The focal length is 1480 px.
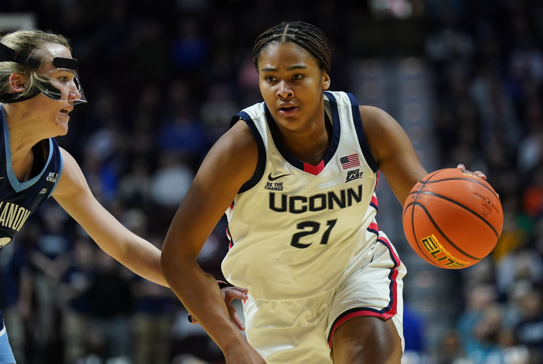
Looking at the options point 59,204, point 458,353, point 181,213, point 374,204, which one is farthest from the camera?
point 59,204

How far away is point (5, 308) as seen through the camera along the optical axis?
449 inches

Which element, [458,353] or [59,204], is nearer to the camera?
[458,353]

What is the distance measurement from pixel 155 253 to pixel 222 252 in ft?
38.6

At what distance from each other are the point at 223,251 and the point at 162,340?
1.52 meters

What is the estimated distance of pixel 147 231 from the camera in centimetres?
1979

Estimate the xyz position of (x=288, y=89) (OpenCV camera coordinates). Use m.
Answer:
(0.07, -0.40, 6.42)

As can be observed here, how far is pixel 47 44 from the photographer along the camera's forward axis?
691cm

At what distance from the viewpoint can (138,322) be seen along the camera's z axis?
18316 mm

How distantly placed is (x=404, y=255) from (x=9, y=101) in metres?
15.3

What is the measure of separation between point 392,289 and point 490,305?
34.8ft

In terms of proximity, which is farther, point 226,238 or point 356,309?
point 226,238

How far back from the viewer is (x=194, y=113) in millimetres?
22858

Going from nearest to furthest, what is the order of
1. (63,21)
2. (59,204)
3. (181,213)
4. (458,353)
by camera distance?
(181,213) < (458,353) < (59,204) < (63,21)

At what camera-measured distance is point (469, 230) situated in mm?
6355

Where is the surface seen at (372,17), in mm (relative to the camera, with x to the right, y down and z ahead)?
(1816, -2975, 26705)

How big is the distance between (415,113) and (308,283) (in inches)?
702

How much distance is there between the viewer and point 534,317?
1671 centimetres

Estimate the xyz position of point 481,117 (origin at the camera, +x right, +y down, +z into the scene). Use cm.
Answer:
(329, -100, 2311)

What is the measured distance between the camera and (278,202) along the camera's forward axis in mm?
6766

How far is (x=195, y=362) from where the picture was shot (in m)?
16.7

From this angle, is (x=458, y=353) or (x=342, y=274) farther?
(x=458, y=353)

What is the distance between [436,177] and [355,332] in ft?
2.59
